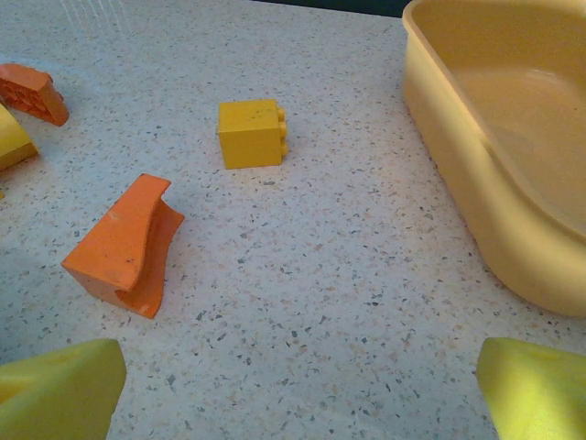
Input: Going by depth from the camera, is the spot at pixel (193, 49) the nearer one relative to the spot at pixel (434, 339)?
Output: no
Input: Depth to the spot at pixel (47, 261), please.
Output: 0.200 m
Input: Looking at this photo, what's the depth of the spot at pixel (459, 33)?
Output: 0.283 m
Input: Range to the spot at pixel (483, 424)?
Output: 0.146 m
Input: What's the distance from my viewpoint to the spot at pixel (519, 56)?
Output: 0.295 m
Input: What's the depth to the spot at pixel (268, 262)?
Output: 0.197 m
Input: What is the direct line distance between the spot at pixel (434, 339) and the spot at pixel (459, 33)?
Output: 0.245 m
